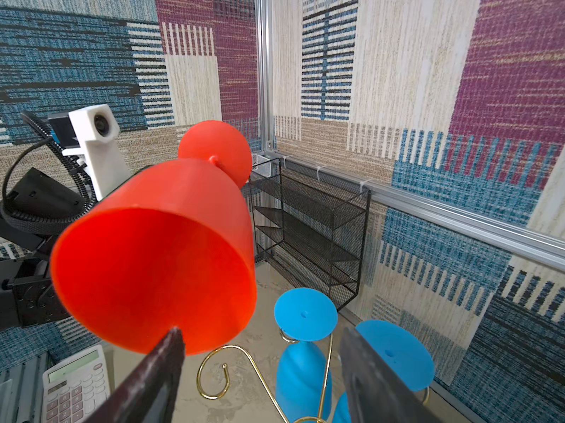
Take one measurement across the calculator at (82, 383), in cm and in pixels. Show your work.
Real size ≈ 14.5 cm
Opposite edges: (43, 383), (108, 383)
Size in pixels = 108 − 43 = 65 px
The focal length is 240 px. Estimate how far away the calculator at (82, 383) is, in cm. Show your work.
Distance from the camera = focal length × real size / size in pixels = 240 × 14.5 / 65 = 53.5 cm
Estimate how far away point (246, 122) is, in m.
0.770
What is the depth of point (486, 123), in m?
0.369
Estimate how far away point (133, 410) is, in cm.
6.0
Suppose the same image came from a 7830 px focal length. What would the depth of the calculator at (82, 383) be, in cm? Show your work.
Distance from the camera = focal length × real size / size in pixels = 7830 × 14.5 / 65 = 1746.7 cm
